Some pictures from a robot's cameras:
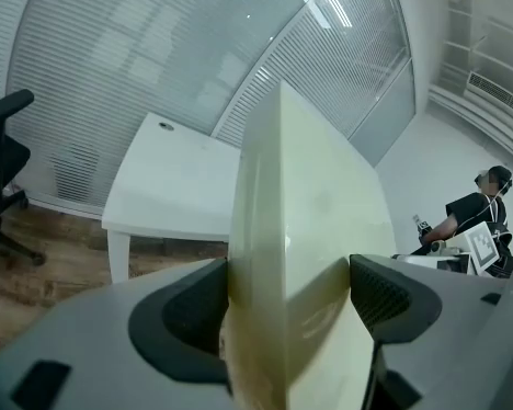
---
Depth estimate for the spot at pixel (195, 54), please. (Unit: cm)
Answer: About 48.8 cm
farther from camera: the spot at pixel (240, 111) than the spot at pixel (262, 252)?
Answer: Yes
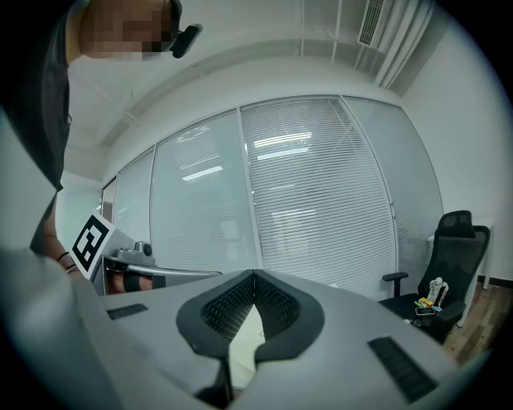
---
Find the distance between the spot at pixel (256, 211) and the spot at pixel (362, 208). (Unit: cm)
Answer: About 74.5 cm
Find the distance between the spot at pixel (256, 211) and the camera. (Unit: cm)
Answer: About 81.0 cm
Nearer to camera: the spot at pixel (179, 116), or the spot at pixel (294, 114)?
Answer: The spot at pixel (294, 114)
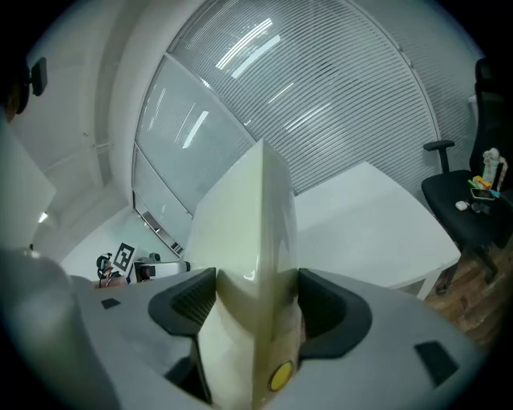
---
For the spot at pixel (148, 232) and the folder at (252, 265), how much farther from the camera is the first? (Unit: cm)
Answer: About 197.8 cm
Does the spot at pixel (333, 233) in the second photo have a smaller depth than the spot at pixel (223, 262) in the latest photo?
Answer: No
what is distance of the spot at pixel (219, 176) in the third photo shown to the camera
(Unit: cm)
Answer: About 85.9 cm
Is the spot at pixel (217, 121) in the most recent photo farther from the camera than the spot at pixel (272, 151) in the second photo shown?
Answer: No
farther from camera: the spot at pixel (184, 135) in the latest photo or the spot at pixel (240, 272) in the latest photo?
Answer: The spot at pixel (184, 135) in the latest photo
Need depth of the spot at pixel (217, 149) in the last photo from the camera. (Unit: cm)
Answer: About 74.6 cm
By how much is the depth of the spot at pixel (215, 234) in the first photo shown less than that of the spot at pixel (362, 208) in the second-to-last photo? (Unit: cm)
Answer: 33.8 cm
